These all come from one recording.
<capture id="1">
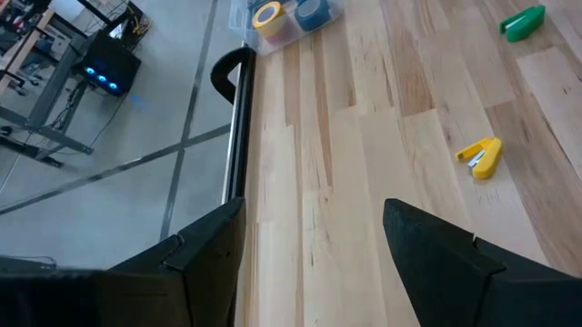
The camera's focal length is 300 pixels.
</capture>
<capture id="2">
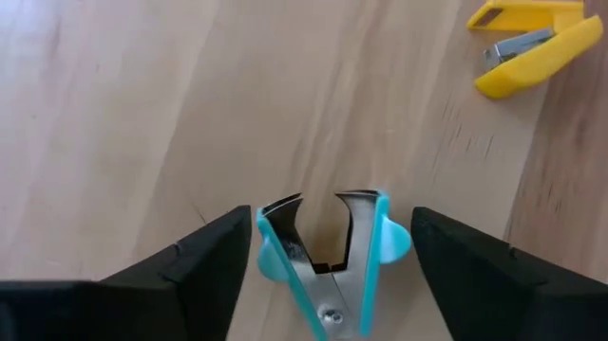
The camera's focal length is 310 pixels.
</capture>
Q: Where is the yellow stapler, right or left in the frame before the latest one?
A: right
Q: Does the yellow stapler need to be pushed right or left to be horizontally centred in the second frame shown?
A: left
